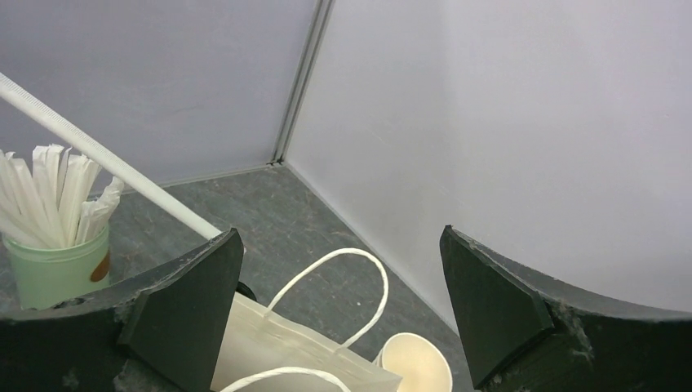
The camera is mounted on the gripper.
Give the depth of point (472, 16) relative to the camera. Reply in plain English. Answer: Seen from the camera, point (472, 16) lies at a depth of 655 mm.
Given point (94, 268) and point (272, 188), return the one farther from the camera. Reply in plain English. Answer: Out of point (94, 268) and point (272, 188), the one further from the camera is point (272, 188).
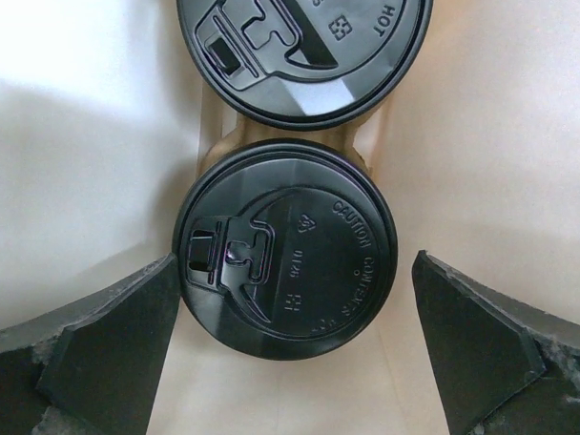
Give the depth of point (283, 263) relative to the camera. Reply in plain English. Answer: Seen from the camera, point (283, 263) lies at a depth of 141 mm.
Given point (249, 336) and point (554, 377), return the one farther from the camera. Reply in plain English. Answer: Out of point (249, 336) and point (554, 377), the one further from the camera is point (249, 336).
